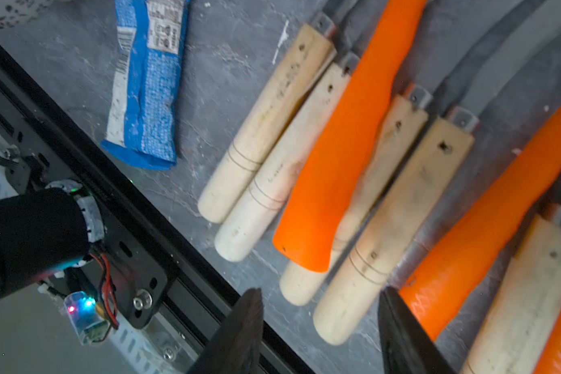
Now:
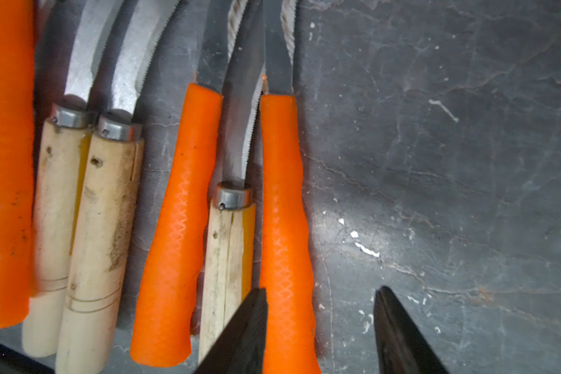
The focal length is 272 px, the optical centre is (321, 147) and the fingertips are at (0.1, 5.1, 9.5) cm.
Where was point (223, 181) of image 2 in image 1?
[560, 200]
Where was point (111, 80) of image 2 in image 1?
[474, 74]
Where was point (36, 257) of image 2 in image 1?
[343, 217]
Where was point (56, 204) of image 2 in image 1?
[381, 174]
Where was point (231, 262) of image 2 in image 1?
out of view
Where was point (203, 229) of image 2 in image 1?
[509, 236]
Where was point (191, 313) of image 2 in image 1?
[458, 307]
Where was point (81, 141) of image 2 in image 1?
[422, 124]
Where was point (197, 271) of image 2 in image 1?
[484, 271]
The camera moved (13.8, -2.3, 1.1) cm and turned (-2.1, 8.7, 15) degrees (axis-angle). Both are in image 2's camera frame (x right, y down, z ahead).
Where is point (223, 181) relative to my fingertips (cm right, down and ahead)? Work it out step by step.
In image 1: (560, 200)
Lens distortion: small
Corrected for the turn = (560, 200) rotated by (2.1, -8.7, -15) degrees = (498, 133)
Disparity in x = 498 - 223 = 275 px
Pixels from centre = 498 - 321 = 177 px
Depth = (focal length * move right - pixels from centre * move ahead) / disparity = (272 * 13.8 - 177 * 1.1) / 275 = (3753.6 - 194.7) / 275 = 3558.9 / 275 = 12.9 cm
Right of the camera = (x - centre x) * depth / focal length = (223 - 321) * 12.9 / 272 = -4.6 cm
Down from the camera = (y - centre y) * depth / focal length = (181 - 147) * 12.9 / 272 = 1.6 cm
From the fingertips = (right, down, depth) - fingertips = (-4.6, 1.6, 12.9) - (0.1, 5.1, 9.5) = (-4.7, -3.5, 3.4) cm
If I closed now, would that point be between the fingertips? no
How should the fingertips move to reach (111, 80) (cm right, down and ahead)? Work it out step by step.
In image 1: (474, 74)
Lens distortion: small
Corrected for the turn = (474, 74) rotated by (2.1, -8.7, -15) degrees = (402, 38)
Disparity in x = 402 - 111 = 291 px
Pixels from centre = 402 - 321 = 81 px
Depth = (focal length * move right - pixels from centre * move ahead) / disparity = (272 * 13.8 - 81 * 1.1) / 291 = (3753.6 - 89.1) / 291 = 3664.5 / 291 = 12.6 cm
Right of the camera ~ -9.8 cm
Down from the camera ~ -2.9 cm
From the fingertips = (right, down, depth) - fingertips = (-9.8, -2.9, 12.6) - (0.1, 5.1, 9.5) = (-9.9, -8.0, 3.1) cm
If I closed now, would that point be between the fingertips? no
